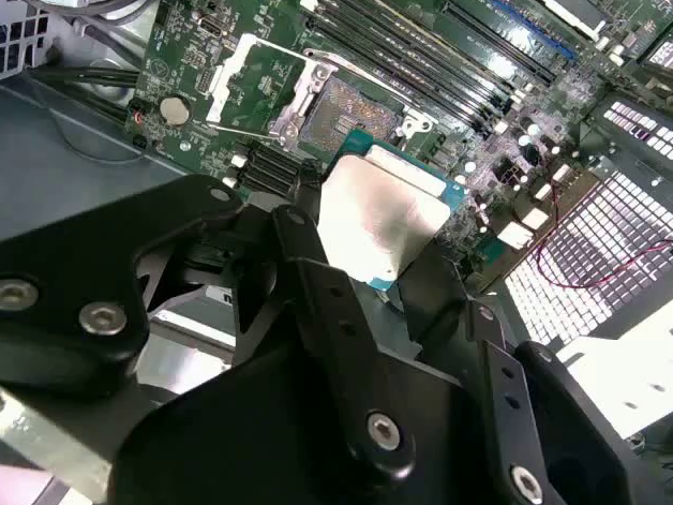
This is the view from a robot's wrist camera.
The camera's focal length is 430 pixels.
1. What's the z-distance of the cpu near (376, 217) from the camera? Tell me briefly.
The cpu near (376, 217) sits about 14.5 centimeters away.
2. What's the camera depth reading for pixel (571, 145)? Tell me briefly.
The depth is 30.9 centimeters.
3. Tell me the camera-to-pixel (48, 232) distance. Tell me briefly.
The depth is 7.0 centimeters.
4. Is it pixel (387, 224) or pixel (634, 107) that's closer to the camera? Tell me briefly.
It looks like pixel (387, 224) is nearer.
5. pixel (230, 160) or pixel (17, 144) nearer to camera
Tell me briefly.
Pixel (17, 144), it seems.
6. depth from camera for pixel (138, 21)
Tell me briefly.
About 28.3 centimeters from the camera.
